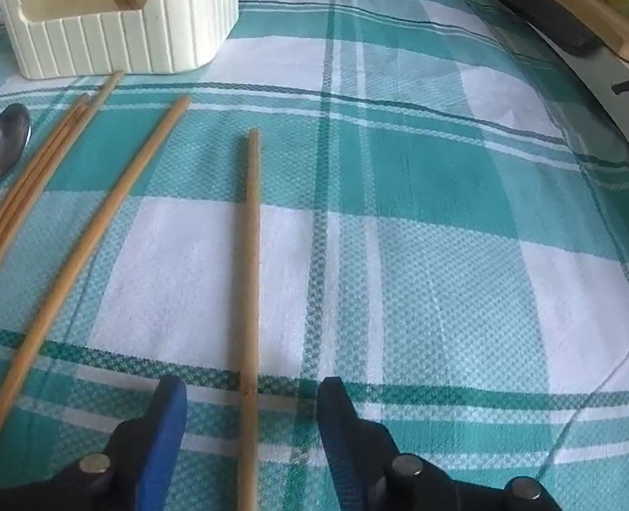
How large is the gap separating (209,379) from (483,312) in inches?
4.23

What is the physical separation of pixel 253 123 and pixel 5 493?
0.197 meters

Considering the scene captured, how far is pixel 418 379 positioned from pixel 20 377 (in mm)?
140

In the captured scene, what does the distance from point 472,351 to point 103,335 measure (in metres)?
0.134

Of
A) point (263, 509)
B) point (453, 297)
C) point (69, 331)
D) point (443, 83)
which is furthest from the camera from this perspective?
point (443, 83)

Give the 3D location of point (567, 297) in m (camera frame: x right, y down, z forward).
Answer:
(0.119, 0.017, 0.164)

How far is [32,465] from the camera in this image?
9.6cm

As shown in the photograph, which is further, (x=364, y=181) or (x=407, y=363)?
(x=364, y=181)

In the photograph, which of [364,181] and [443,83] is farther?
[443,83]

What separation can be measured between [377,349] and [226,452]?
6.2 cm

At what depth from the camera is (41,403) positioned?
0.109 metres

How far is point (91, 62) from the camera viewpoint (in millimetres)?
224

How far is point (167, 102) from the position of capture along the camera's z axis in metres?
0.215

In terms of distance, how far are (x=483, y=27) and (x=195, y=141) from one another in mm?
353

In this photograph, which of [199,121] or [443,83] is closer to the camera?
[199,121]

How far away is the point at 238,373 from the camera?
0.129 m

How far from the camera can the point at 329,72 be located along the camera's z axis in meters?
0.249

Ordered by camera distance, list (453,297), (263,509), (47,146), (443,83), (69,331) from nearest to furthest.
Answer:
(263,509) < (69,331) < (453,297) < (47,146) < (443,83)

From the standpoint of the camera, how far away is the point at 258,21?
29.5 cm

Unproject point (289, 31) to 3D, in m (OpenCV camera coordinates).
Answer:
(-0.013, -0.174, 0.285)

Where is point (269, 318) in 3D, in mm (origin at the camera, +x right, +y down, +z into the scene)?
(-15, 22, 142)

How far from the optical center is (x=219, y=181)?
7.06 inches

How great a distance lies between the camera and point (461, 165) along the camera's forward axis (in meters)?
0.207
